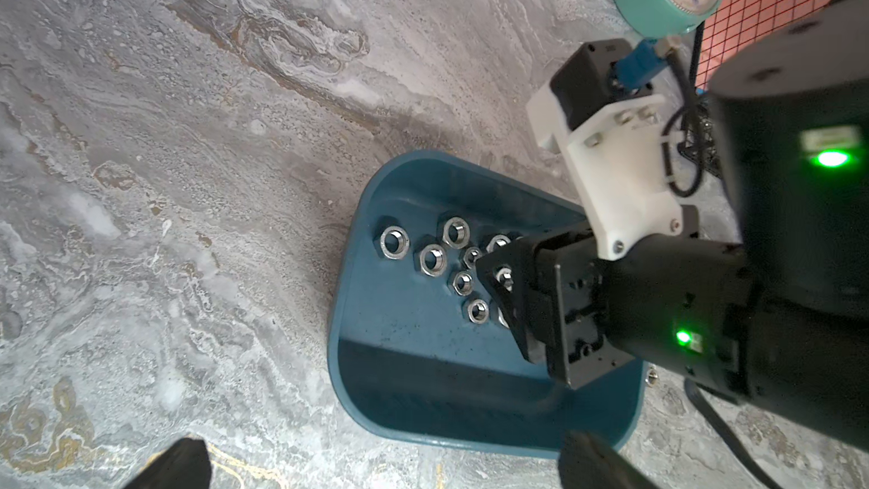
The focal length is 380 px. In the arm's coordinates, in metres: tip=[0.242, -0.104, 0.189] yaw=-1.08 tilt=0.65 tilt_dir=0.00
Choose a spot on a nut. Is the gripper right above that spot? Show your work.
Nut: at (392, 242)
Where the gripper would land: (298, 337)
Gap right in the image ≈ 0.069 m
Gap up in the image ≈ 0.064 m
Image right, in the arm's axes = (cos(yaw), sin(yaw)) = (cos(-1.08), sin(-1.08)) = (0.471, -0.882)
Image up, in the arm's axes = (-sin(yaw), cos(yaw)) = (0.882, 0.471)
Move = gap right × image right + gap up × image up = 0.069 × (0.471, -0.882) + 0.064 × (0.882, 0.471) = (0.089, -0.031) m
Target = tip + move = (0.242, -0.104) + (0.089, -0.031) = (0.331, -0.135) m
Distance to move = √(0.089² + (-0.031)²) = 0.094 m
Lined up (within 0.02 m)? 0.094 ≥ 0.02, so no
